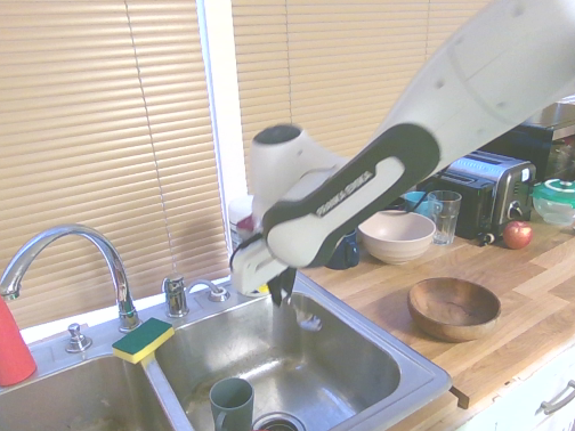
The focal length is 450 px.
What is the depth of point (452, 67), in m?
0.420
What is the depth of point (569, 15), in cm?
34.6
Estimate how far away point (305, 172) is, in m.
0.620
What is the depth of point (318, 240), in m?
0.535
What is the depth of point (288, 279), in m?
0.810
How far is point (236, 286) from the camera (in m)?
0.724
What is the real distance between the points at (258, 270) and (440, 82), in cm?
40.4
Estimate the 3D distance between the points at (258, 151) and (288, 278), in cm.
28.1
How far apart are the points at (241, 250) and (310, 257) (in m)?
0.164
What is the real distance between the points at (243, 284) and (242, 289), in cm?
1.0
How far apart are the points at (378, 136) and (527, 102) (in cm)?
13.7
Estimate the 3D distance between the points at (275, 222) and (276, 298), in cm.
31.0
